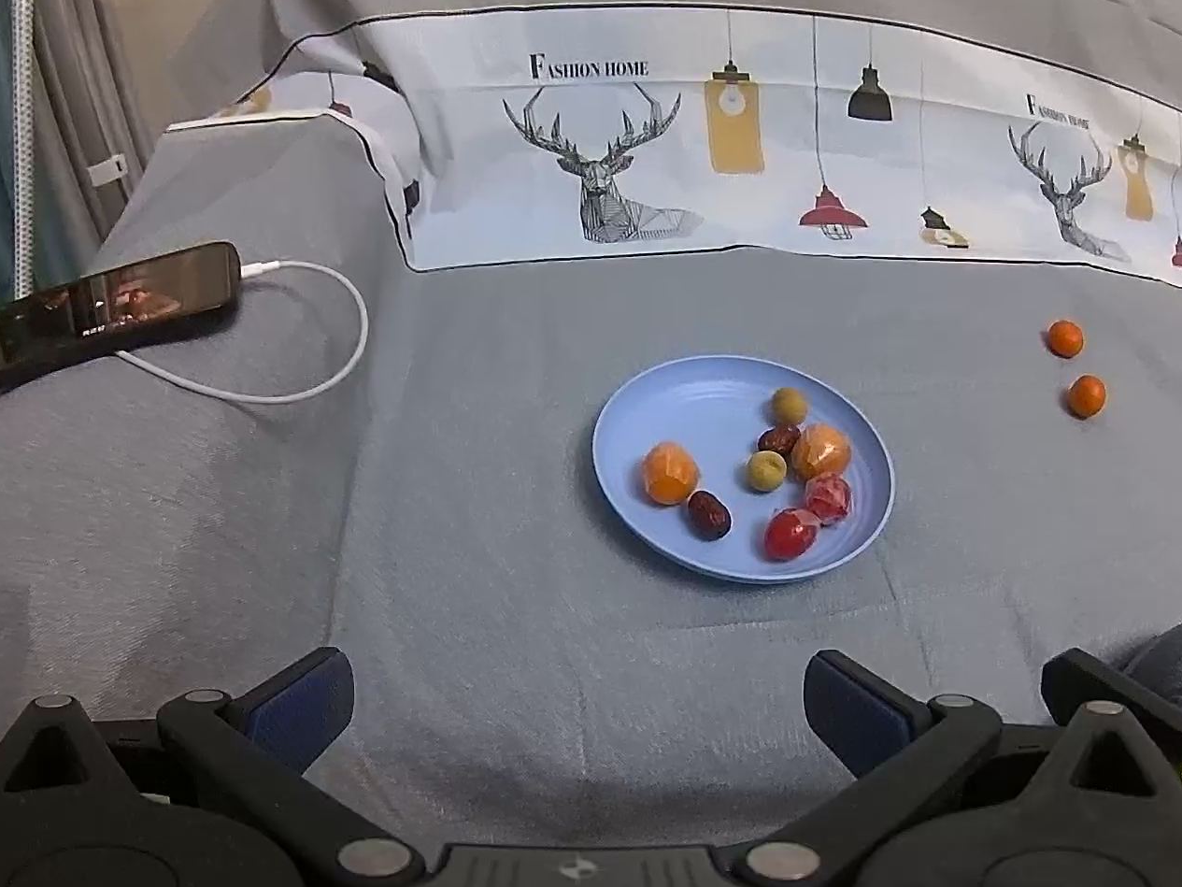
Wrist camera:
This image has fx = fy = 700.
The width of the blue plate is 198 mm.
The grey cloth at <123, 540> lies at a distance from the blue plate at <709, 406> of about 382 mm.
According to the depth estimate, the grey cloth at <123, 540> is 236 mm from the camera.
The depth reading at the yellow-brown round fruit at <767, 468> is 429 mm.
